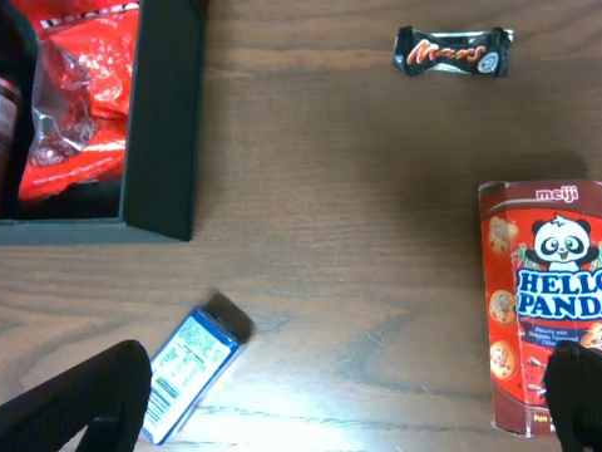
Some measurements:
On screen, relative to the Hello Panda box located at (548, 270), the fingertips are lower.
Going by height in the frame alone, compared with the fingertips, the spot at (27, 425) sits lower.
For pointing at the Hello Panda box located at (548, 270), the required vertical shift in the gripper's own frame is down.
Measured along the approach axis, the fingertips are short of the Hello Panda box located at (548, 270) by 12.6 cm.
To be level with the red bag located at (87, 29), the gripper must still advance 21.5 cm.
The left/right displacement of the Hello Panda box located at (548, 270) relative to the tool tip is 11.4 cm to the right.
